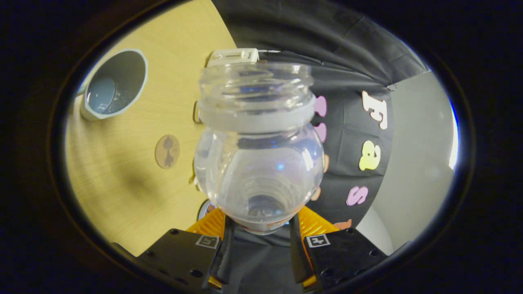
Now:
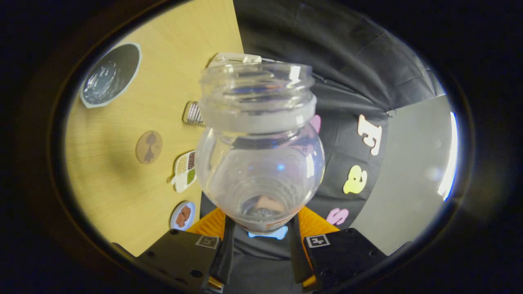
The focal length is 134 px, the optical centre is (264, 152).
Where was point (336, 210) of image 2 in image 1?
[356, 189]
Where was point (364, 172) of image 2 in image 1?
[377, 147]
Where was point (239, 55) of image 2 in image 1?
[235, 50]
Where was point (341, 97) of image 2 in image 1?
[341, 76]
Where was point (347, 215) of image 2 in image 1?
[367, 193]
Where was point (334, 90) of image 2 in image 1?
[333, 70]
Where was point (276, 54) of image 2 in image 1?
[267, 43]
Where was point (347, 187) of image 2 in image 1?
[363, 164]
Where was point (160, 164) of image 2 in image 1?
[180, 167]
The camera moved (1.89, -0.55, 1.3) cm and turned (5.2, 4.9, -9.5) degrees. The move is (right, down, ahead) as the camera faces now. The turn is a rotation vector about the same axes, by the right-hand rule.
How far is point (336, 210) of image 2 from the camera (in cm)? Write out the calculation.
Same point in image 1: (356, 189)
Lens distortion: too large to triangulate
Depth by eye ≈ 75.1 cm
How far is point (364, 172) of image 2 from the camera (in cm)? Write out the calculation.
Same point in image 1: (377, 147)
Lens distortion: too large to triangulate
Depth by eye ≈ 77.1 cm
